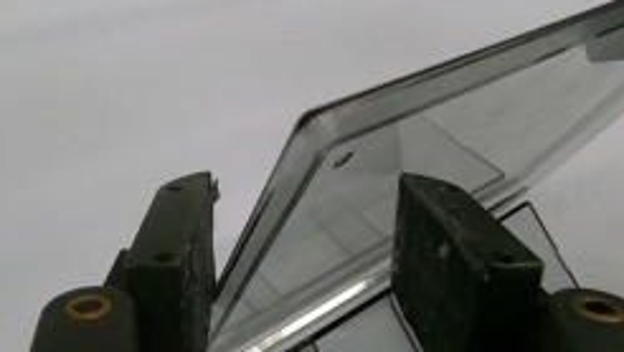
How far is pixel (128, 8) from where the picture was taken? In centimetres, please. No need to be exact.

That's 25cm.

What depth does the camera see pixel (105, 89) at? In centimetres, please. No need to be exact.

That's 23cm.

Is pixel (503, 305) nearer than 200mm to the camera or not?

Yes.

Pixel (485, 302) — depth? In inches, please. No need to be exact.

Around 3in.

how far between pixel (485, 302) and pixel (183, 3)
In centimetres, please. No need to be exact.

I get 23cm.

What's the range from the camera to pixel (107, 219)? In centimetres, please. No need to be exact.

Depth: 20cm.

